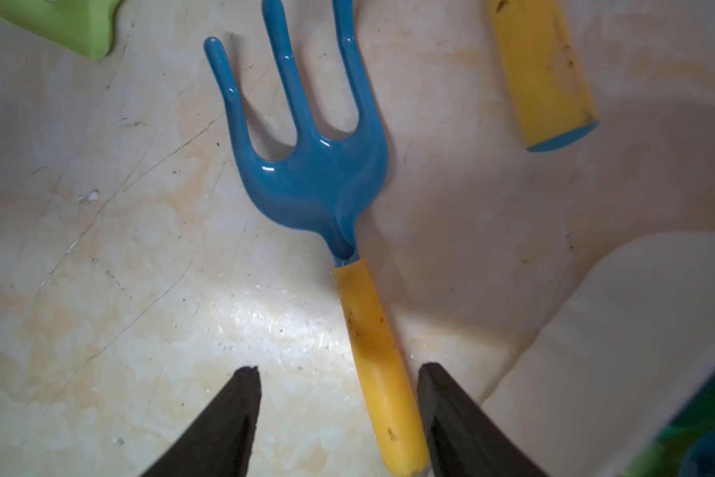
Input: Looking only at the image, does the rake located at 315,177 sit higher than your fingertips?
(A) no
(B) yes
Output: B
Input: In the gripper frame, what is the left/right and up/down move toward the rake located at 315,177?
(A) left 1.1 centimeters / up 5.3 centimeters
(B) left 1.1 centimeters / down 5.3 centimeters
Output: A
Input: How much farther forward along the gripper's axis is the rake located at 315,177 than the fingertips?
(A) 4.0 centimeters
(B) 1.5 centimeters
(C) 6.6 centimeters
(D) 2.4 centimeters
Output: C
